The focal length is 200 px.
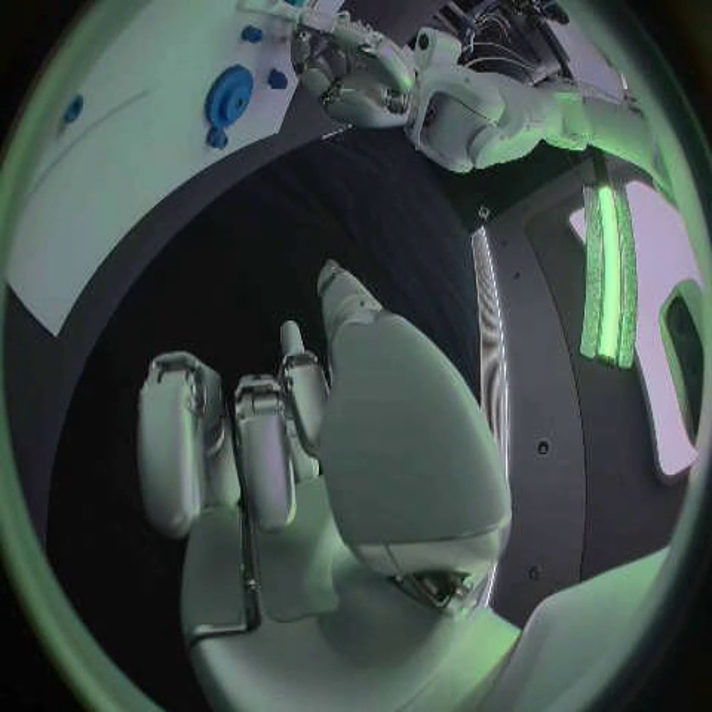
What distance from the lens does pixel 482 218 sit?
2.037 m

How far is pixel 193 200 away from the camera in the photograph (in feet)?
0.642

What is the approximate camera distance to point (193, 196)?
0.623 feet
